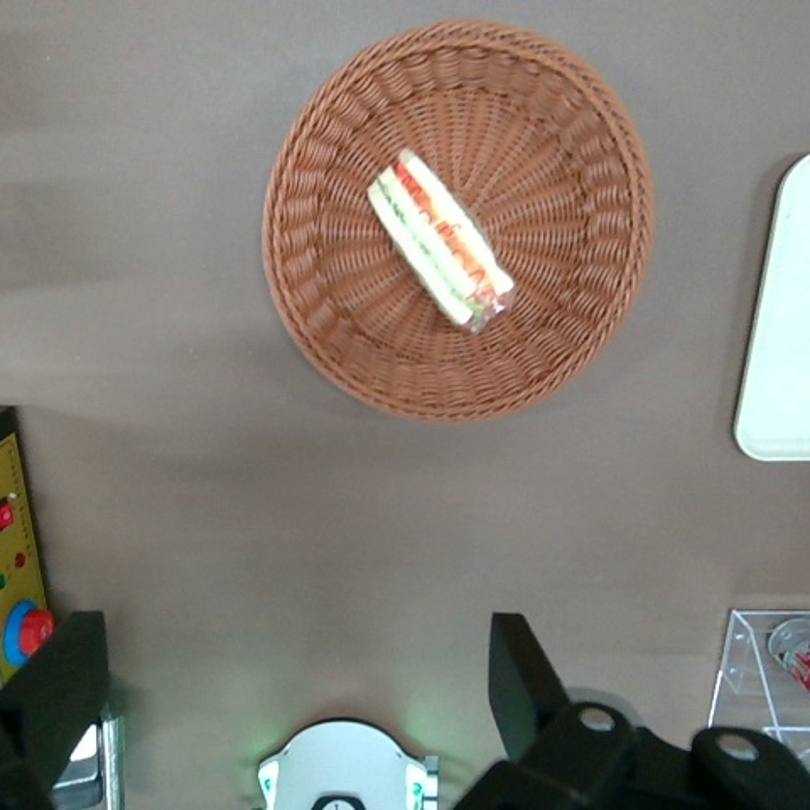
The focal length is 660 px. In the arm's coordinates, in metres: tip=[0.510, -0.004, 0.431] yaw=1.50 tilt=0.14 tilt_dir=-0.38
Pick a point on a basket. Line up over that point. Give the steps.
Basket: pixel (333, 313)
Spot straight below the gripper: (355, 330)
Offset right in the image ≈ -0.019 m
Offset up in the image ≈ 0.016 m
Image right, in the arm's axes = (cos(yaw), sin(yaw)) = (cos(1.50), sin(1.50)) = (0.071, 0.997)
Image up, in the arm's axes = (-sin(yaw), cos(yaw)) = (-0.997, 0.071)
Move = offset right × image right + offset up × image up = -0.019 × (0.071, 0.997) + 0.016 × (-0.997, 0.071) = (-0.017, -0.018) m
New position = tip + move = (0.510, -0.004) + (-0.017, -0.018) = (0.493, -0.022) m
Distance to move = √((-0.017)² + (-0.018)²) = 0.025 m
Lined up to begin with (within 0.02 m)? 0.025 ≥ 0.02, so no
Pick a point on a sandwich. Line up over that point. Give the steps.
Sandwich: pixel (441, 242)
Spot straight below the gripper: (355, 330)
Offset right in the image ≈ 0.063 m
Offset up in the image ≈ 0.077 m
Image right, in the arm's axes = (cos(yaw), sin(yaw)) = (cos(1.50), sin(1.50)) = (0.071, 0.997)
Image up, in the arm's axes = (-sin(yaw), cos(yaw)) = (-0.997, 0.071)
Move = offset right × image right + offset up × image up = 0.063 × (0.071, 0.997) + 0.077 × (-0.997, 0.071) = (-0.072, 0.068) m
New position = tip + move = (0.510, -0.004) + (-0.072, 0.068) = (0.438, 0.064) m
Distance to move = √((-0.072)² + 0.068²) = 0.099 m
Lined up to begin with (within 0.02 m)? 0.099 ≥ 0.02, so no
